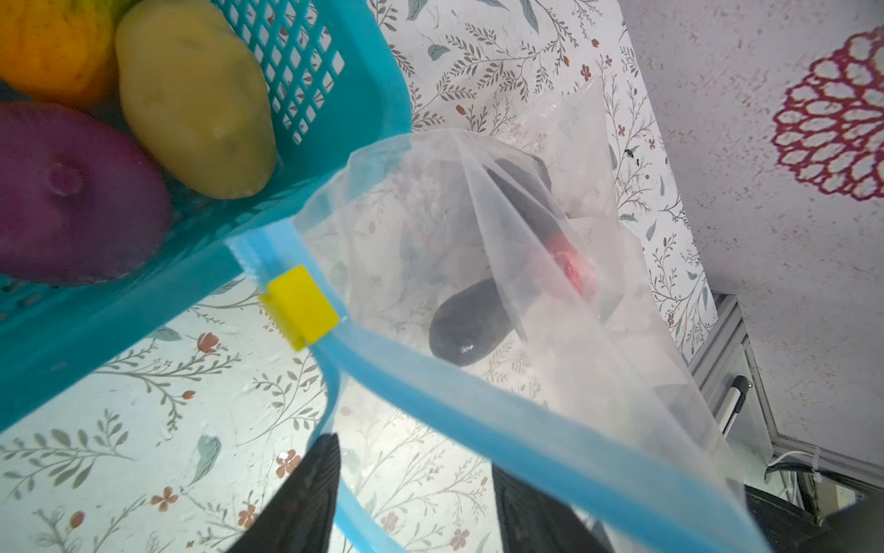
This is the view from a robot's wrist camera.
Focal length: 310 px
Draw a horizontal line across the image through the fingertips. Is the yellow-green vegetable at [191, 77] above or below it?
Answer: Above.
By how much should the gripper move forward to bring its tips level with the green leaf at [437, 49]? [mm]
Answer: 257 mm.
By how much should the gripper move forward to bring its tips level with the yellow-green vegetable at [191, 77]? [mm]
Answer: 108 mm.
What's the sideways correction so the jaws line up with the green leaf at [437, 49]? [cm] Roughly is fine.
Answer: 2 cm to the right.
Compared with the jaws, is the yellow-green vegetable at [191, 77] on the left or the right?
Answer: Left.
